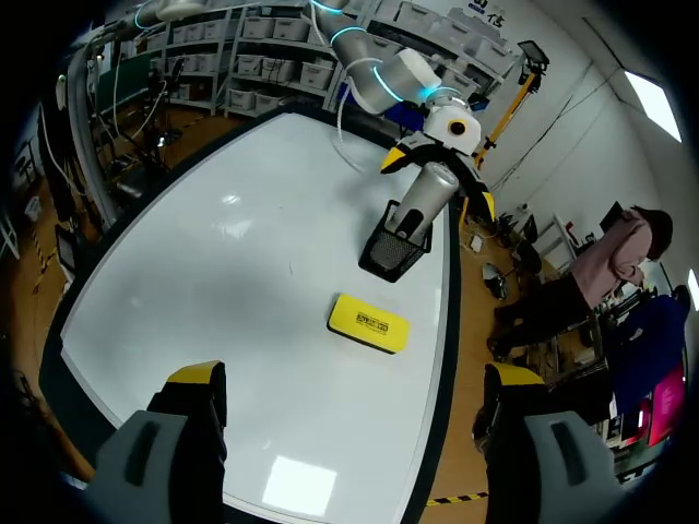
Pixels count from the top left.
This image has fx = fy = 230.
How far away does the spot at (490, 271) sit from the point where this was shot?
a) 108 centimeters
b) 184 centimeters
c) 314 centimeters
b

How far away does the spot at (227, 336) sit from the point where this was shot?
a) 53 centimeters
b) 25 centimeters
b

How far away does the spot at (497, 257) sit from the point where this was shot?
a) 839 centimeters
b) 417 centimeters
c) 207 centimeters
d) 1689 centimeters
c

How far away does the spot at (267, 317) sit from the point where this was shot?
a) 3 centimeters
b) 13 centimeters
c) 6 centimeters
d) 28 centimeters
d

How far away does the spot at (173, 264) sit from the point where this was shot?
a) 8 centimeters
b) 49 centimeters
c) 26 centimeters
d) 14 centimeters
c

How far away does the spot at (308, 121) sit from the point where this was shot?
a) 217 centimeters
b) 62 centimeters
c) 116 centimeters
b

What's the depth of the spot at (386, 397) in this frame?
a) 16 centimeters
b) 27 centimeters
b

